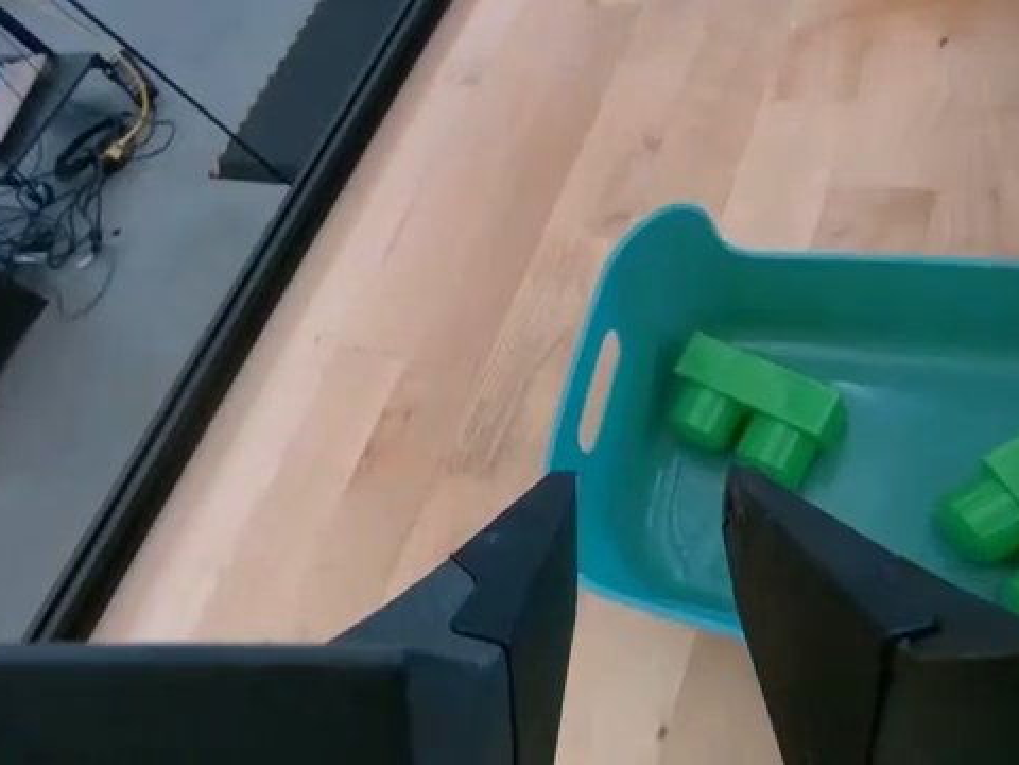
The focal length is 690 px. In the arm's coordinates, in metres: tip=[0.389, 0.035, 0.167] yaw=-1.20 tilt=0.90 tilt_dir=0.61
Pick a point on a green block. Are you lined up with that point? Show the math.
Green block: pixel (746, 400)
Going straight down, the gripper lands at: (725, 619)
Offset right in the image: about 0.010 m
Offset up in the image: about 0.086 m
Image right, in the arm's axes = (cos(yaw), sin(yaw)) = (cos(-1.20), sin(-1.20)) = (0.362, -0.932)
Image up, in the arm's axes = (-sin(yaw), cos(yaw)) = (0.932, 0.362)
Move = offset right * image right + offset up * image up = 0.010 * (0.362, -0.932) + 0.086 * (0.932, 0.362) = (0.084, 0.022) m
Target = tip + move = (0.389, 0.035) + (0.084, 0.022) = (0.473, 0.057) m
Length of the move = sqrt(0.084^2 + 0.022^2) = 0.087 m
Lined up (within 0.02 m)? 0.087 >= 0.02, so no
